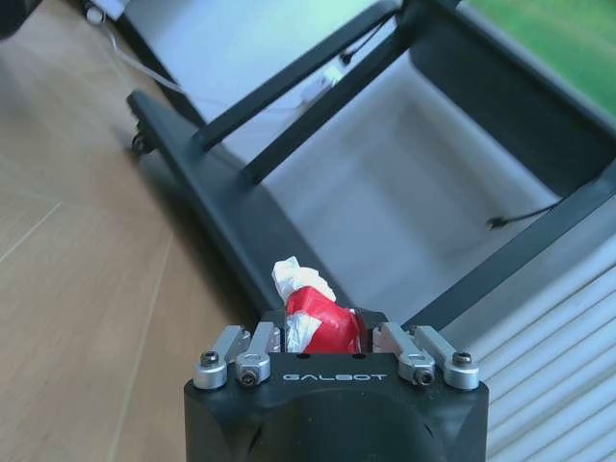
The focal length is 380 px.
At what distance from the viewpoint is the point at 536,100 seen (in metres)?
0.599

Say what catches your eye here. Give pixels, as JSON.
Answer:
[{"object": "crumpled red-and-white wrapper", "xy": [310, 312]}]

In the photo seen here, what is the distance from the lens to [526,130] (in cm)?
69.1

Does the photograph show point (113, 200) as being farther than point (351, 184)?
No

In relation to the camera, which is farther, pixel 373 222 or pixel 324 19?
pixel 324 19

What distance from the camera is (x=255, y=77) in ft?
3.644

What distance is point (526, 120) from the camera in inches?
26.13

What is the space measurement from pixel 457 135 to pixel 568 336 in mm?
494

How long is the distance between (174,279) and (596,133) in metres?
0.635

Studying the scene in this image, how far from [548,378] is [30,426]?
2.416ft

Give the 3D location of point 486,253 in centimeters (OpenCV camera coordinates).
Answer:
(41.1, 4.4, 84.4)

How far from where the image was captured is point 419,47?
815 millimetres

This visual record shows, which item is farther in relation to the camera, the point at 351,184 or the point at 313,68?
the point at 351,184

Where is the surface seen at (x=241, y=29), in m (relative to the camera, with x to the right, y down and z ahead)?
(-0.193, -0.632, 1.154)

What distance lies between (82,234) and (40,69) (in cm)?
38.4

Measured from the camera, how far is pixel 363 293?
921 millimetres

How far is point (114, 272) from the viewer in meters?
0.412

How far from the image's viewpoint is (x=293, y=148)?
92.2 cm
